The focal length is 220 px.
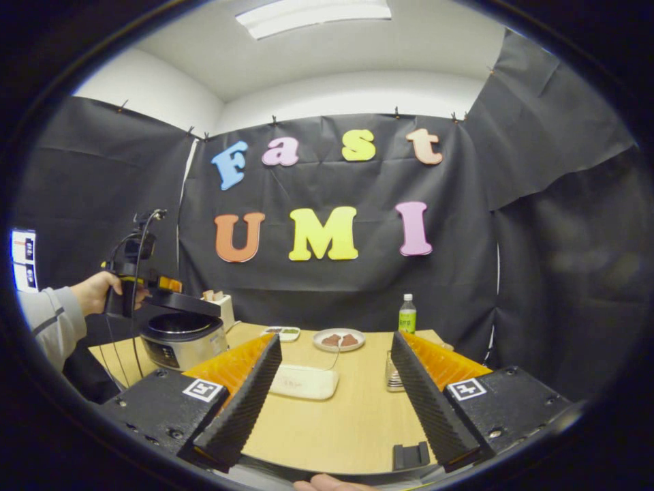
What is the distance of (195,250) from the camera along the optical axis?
1.028 meters

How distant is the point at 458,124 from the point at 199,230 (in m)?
1.801

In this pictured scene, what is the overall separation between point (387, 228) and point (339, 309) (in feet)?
1.705

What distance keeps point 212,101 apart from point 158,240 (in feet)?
6.191

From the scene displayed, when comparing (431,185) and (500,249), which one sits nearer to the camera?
(500,249)

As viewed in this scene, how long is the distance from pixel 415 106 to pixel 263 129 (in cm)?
111.1

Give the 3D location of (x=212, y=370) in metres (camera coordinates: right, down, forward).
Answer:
(-0.060, 0.072, 0.083)

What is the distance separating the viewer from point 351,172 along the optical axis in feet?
3.798

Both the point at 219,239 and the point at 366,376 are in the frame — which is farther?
the point at 219,239

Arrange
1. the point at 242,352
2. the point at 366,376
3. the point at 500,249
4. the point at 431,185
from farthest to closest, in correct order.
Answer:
the point at 431,185, the point at 500,249, the point at 366,376, the point at 242,352

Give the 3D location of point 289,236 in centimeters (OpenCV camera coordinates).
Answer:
(-19.9, -5.5, 113.1)

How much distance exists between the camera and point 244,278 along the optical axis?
107.7 centimetres

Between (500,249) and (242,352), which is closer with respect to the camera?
(242,352)

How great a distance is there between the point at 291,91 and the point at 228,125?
0.701 m

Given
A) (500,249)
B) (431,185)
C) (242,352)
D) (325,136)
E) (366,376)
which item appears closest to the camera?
(242,352)

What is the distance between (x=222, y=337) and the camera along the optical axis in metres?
0.520

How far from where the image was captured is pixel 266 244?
1119 millimetres

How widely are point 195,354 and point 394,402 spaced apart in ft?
1.572

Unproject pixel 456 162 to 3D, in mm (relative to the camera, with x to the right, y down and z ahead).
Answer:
(751, -555, 1021)

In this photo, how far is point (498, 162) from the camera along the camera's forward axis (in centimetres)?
78.1

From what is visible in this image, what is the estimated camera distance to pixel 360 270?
1047 mm

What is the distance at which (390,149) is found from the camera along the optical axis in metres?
1.146

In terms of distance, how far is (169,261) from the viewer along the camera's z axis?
0.972 meters
